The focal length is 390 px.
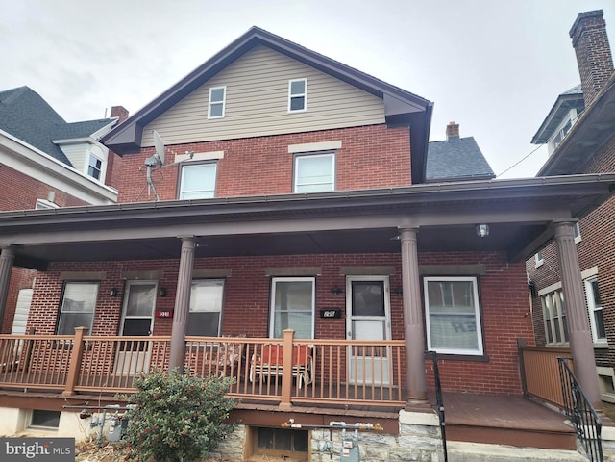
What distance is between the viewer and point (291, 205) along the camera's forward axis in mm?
6180

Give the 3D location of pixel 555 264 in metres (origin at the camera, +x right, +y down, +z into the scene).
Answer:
(8.73, 1.17, 13.75)

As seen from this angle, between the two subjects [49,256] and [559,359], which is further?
[49,256]

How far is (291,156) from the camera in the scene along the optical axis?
926 cm

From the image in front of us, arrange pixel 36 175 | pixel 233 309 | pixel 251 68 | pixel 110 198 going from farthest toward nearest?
pixel 110 198
pixel 36 175
pixel 251 68
pixel 233 309

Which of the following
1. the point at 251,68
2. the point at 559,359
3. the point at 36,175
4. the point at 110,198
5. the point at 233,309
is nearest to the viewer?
the point at 559,359

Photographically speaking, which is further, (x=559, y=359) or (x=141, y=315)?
(x=141, y=315)

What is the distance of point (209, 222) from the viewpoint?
6.71 m

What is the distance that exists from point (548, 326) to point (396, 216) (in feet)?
40.1

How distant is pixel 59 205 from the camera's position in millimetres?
14430

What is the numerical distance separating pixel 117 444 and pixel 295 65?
8668mm

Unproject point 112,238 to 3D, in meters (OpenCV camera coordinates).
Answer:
(-3.52, 0.13, 7.09)

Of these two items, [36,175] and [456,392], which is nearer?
[456,392]

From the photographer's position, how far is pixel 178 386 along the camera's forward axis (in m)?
5.23

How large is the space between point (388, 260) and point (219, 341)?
12.4ft

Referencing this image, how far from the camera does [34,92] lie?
58.0ft

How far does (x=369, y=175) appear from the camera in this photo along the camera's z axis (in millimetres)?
8664

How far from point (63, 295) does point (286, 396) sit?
700cm

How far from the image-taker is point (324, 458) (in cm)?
530

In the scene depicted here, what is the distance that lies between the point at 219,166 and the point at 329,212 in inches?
174

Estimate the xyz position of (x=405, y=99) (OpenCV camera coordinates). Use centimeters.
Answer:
(215, -289, 863)

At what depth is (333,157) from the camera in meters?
9.07

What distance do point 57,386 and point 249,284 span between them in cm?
382
